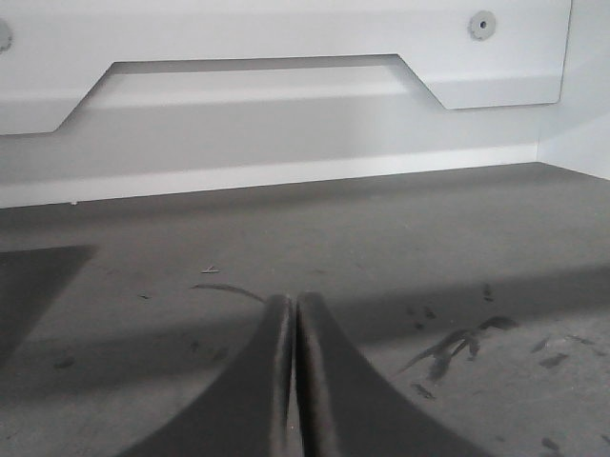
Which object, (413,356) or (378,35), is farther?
(378,35)

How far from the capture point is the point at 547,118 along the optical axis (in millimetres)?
1032

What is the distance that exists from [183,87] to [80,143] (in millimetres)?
205

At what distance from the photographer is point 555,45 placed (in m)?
0.97

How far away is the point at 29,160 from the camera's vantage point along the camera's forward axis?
82.0 cm

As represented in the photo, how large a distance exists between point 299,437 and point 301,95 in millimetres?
688

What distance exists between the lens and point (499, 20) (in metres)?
0.92

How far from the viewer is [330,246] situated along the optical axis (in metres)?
0.62

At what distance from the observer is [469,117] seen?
984 mm

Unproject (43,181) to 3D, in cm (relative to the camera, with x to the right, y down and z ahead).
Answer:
(-44.2, -4.7, 83.6)

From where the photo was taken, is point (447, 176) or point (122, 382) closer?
point (122, 382)

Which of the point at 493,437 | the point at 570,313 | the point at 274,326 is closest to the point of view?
the point at 274,326

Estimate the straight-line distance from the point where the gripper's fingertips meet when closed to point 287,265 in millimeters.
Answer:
447

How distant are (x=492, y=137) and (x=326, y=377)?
1.04 m

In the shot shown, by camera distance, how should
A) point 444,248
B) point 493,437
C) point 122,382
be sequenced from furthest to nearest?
1. point 444,248
2. point 122,382
3. point 493,437

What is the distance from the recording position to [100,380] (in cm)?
37.0

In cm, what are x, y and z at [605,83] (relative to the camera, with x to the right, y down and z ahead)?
(58.7, -23.6, 89.1)

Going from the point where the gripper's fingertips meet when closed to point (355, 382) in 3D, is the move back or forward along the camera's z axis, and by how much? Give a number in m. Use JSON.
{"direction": "back", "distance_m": 0.043}

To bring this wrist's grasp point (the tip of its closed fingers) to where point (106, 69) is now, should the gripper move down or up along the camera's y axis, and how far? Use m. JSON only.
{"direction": "up", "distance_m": 0.262}

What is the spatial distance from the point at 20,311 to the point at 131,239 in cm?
20.7

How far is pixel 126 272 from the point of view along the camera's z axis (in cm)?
56.3

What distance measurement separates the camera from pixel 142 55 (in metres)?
0.80

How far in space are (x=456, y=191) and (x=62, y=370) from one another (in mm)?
684

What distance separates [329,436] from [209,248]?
0.58 metres

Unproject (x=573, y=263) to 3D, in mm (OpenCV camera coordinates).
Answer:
(324, 64, 550)

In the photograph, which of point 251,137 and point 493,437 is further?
point 251,137

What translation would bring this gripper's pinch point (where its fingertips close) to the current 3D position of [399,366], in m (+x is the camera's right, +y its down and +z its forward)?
(0.083, 0.095, 0.253)
